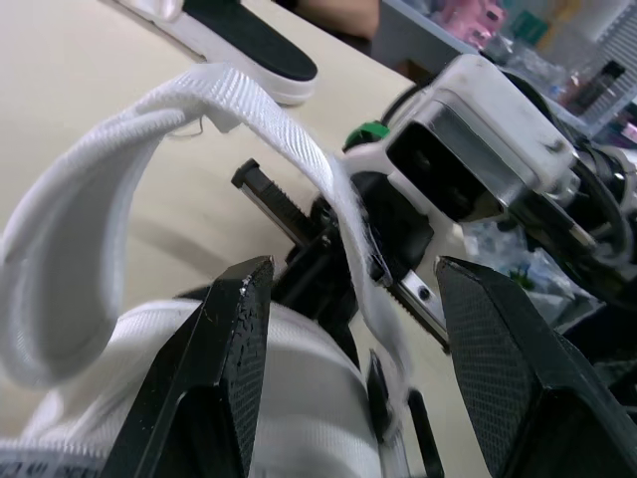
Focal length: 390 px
Now determine: the surface at <202, 48> or the surface at <424, 123>, which is farther from the camera? Answer in a sentence. My answer is the surface at <202, 48>.
Depth of the surface at <623, 151> from the viewer? Roughly is fine. Tell me briefly. Estimated at 11 inches.
Say how far the surface at <202, 48> is from the surface at <623, 151>. Roughly is fine. Answer in a sentence. That's roughly 13 inches.
Next, the distance between the surface at <3, 310> and the surface at <268, 62>. Roughly is fine. Tell me briefly. Around 11 inches.
Estimate the distance from the camera to the surface at <353, 446>. Roughly is fine. Answer in a sentence. That's 4 inches.
is the surface at <338, 446> closer than 2.9 inches to the camera
Reply YES or NO. NO.
I'm wondering how far the surface at <338, 446> is from the surface at <424, 123>. Roughly is fine. Tell me briefly. Around 4 inches.
